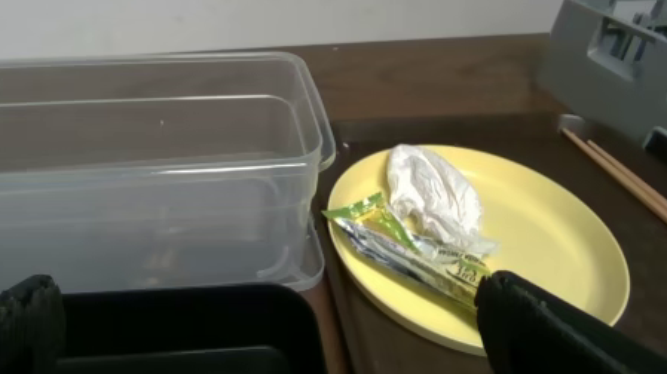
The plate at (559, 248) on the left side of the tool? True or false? false
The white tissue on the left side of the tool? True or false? false
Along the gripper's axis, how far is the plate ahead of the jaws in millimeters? 184mm
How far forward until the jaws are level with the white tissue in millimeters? 209mm
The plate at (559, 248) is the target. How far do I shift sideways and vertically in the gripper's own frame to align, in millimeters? 196mm to the right, 141mm down
